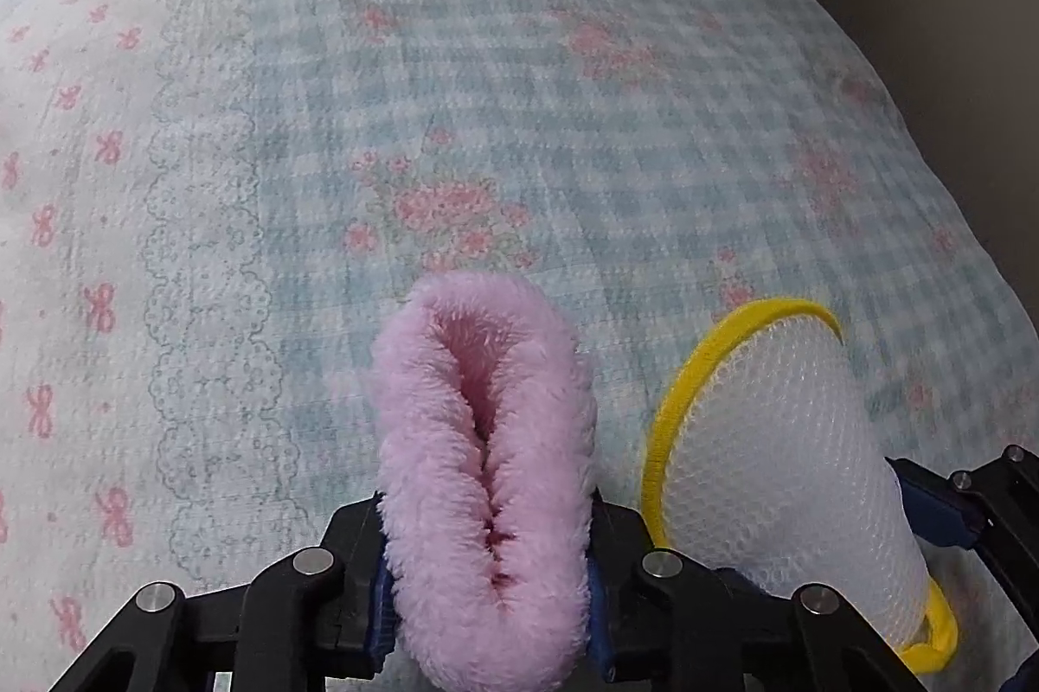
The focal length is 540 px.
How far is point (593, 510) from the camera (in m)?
0.092
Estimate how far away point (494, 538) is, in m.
0.082
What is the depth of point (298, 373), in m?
0.130
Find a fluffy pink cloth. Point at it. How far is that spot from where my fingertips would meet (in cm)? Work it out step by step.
Where the fingertips would meet: at (489, 471), depth ~ 13.1 cm
Fluffy pink cloth: at (481, 379), depth ~ 9.5 cm
Ahead = object depth - fingertip depth = 9.5 - 13.1 = -3.6 cm
Right of the fingertips ~ -0.1 cm
Down from the fingertips ~ -2.6 cm
Total distance = sqrt(ahead**2 + right**2 + down**2) = sqrt((-3.6)**2 + (-0.1)**2 + (-2.6)**2) = 4.4 cm
